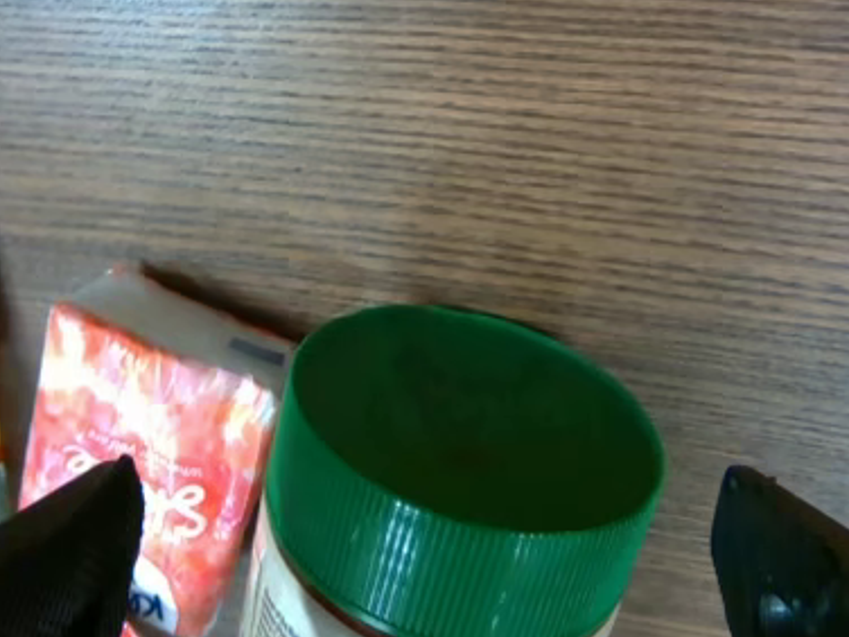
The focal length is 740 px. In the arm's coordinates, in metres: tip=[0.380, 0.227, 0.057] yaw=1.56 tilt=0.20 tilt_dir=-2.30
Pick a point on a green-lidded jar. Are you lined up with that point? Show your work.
Green-lidded jar: at (466, 466)
Going straight down, the gripper lands at: (435, 459)
Offset right in the picture ~ 0.004 m
Offset up in the picture ~ -0.002 m
Picture right, in the arm's axes = (cos(yaw), sin(yaw)) = (cos(1.56), sin(1.56)) = (0.011, 1.000)
Picture up, in the arm's axes = (-sin(yaw), cos(yaw)) = (-1.000, 0.011)
Move = offset right * picture right + offset up * picture up = 0.004 * (0.011, 1.000) + (-0.002) * (-1.000, 0.011) = (0.002, 0.004) m
New position = tip + move = (0.380, 0.227) + (0.002, 0.004) = (0.382, 0.231) m
Distance to move = sqrt(0.002**2 + 0.004**2) = 0.004 m
Lined up (within 0.02 m)? 0.004 < 0.02, so yes
